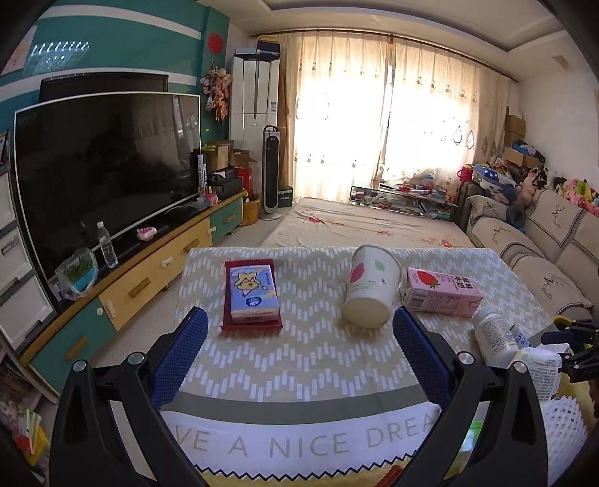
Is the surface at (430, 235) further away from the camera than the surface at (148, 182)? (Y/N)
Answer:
Y
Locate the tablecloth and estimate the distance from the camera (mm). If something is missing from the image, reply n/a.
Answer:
(300, 442), 135mm
